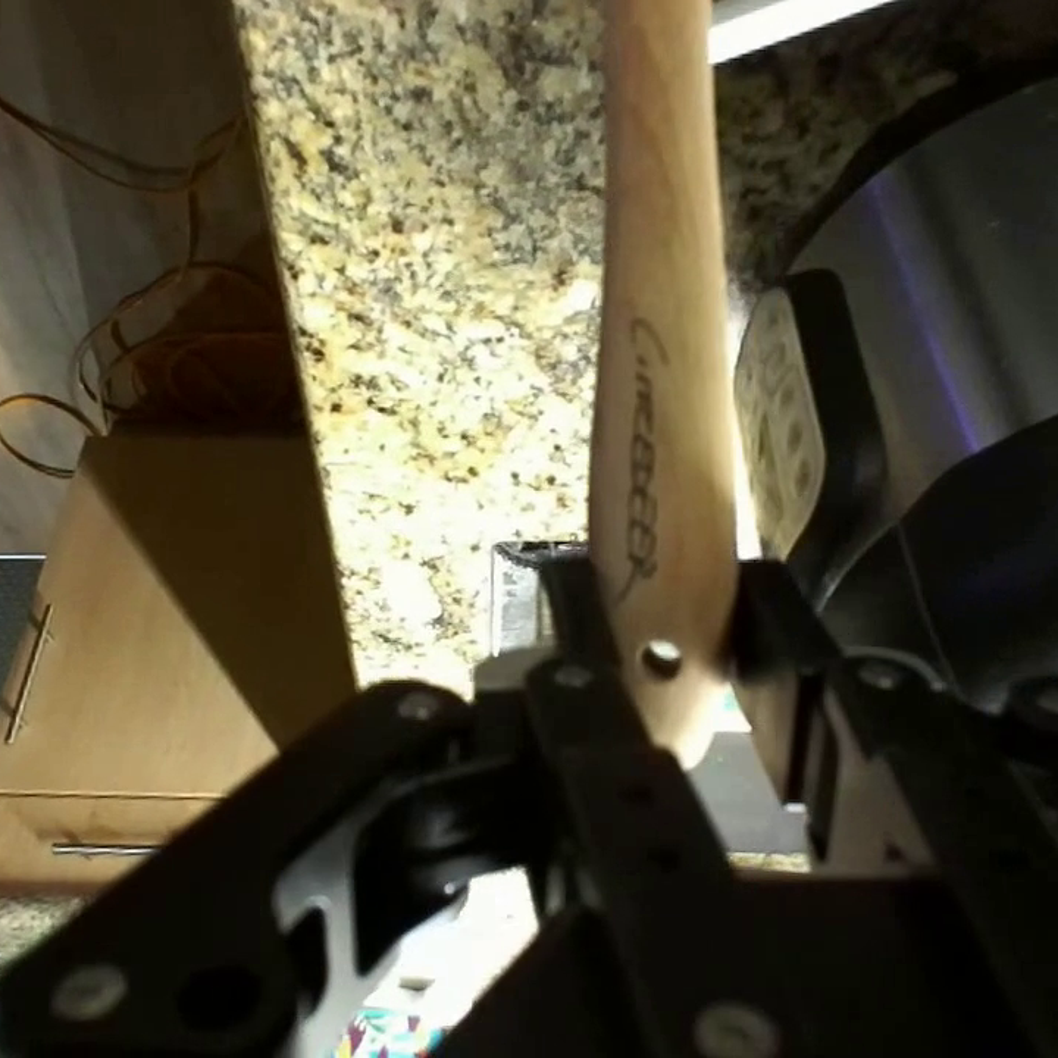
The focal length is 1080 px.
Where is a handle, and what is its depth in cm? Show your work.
Pixel: (664, 438)
Opposite edges: (597, 381), (729, 382)
Size in the image = sqrt((729 - 597)**2 + (382 - 381)**2) = 132 px
Real size ~ 2.0 cm
Depth = focal length * real size / size in the image = 1080 * 2.0 / 132 = 16.4 cm
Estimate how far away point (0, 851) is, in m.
1.285
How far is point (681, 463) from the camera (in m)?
0.162
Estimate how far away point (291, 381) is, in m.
1.734
